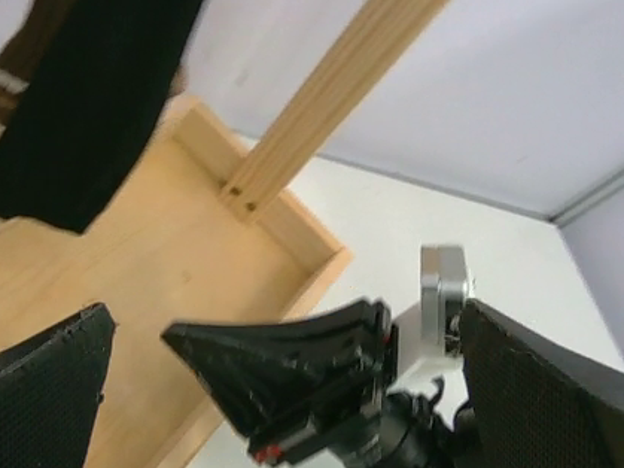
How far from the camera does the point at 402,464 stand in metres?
0.33

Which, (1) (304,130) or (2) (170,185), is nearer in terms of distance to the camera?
(1) (304,130)

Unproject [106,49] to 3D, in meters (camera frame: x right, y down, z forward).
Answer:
(-0.082, -0.073, 0.228)

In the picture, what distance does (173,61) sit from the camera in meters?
0.25

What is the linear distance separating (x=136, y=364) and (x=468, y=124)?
559mm

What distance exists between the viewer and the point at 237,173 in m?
0.57

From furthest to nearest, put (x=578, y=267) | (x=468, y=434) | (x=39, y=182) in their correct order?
1. (x=578, y=267)
2. (x=468, y=434)
3. (x=39, y=182)

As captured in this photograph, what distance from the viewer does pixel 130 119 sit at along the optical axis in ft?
0.86

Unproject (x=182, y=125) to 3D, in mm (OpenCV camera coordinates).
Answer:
(-133, -111, 596)

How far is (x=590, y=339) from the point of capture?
0.90 meters

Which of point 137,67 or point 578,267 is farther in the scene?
point 578,267

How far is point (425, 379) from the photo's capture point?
1.043 feet

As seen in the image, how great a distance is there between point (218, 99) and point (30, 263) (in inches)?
11.98

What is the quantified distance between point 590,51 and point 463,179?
0.26 meters

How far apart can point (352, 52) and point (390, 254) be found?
32.0 centimetres

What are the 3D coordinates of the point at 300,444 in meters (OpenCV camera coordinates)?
(-0.007, 0.117, 0.322)

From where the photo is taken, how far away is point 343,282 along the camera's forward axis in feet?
2.13

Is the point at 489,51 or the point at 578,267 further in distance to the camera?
the point at 578,267

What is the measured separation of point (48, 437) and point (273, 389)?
0.23 m

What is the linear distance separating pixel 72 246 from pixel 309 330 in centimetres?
24.6

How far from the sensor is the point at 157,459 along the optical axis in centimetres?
38.1

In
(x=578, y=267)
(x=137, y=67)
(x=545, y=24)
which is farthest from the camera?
(x=578, y=267)

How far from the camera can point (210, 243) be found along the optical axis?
559mm
